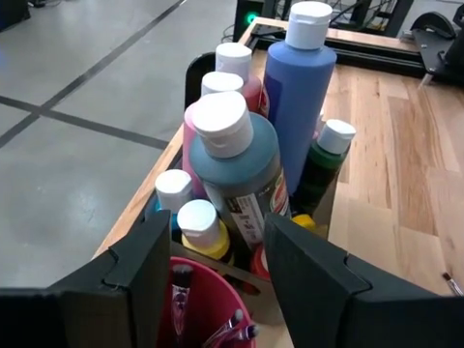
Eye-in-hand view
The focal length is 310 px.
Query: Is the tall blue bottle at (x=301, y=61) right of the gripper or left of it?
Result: Right
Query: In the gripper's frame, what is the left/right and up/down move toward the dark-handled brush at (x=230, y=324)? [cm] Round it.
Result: 1 cm to the right; 6 cm down
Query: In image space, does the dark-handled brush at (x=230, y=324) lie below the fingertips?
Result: Yes
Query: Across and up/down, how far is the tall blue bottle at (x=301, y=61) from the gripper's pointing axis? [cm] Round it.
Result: 7 cm to the right; 6 cm up
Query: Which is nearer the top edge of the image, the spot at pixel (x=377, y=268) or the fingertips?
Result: The fingertips
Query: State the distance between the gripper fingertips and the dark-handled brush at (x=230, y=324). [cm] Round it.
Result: Approximately 6 cm
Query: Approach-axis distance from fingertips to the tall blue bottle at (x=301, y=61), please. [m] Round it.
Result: Approximately 0.14 m
